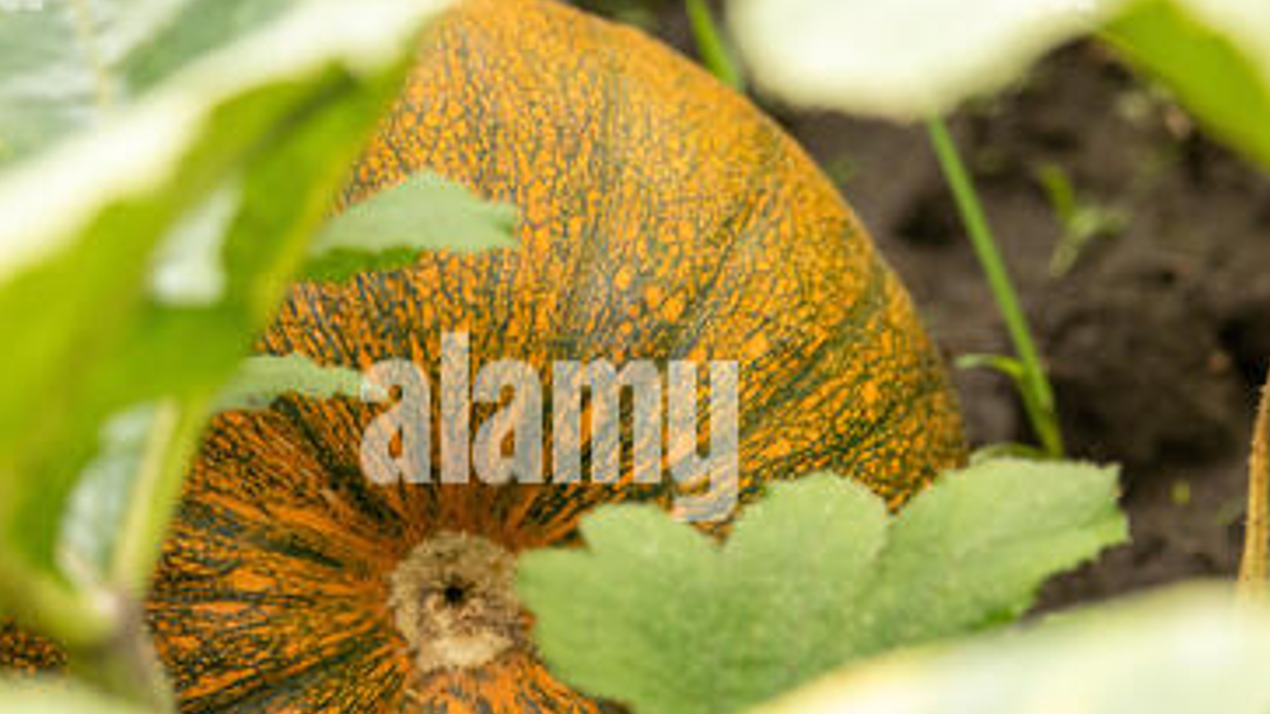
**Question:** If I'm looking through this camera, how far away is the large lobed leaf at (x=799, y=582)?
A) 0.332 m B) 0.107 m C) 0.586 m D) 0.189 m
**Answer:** C

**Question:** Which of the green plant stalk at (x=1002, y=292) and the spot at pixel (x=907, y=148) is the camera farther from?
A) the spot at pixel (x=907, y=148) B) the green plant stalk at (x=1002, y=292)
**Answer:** A

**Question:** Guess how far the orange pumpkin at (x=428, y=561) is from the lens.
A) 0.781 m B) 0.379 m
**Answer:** A

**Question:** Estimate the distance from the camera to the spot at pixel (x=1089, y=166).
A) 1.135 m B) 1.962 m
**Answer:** A

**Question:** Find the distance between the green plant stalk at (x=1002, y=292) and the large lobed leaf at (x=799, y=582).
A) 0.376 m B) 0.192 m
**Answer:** A

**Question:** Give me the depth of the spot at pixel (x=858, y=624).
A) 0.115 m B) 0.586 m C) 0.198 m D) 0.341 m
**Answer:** B

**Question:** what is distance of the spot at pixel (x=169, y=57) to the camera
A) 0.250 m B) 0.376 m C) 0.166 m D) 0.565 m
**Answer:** D

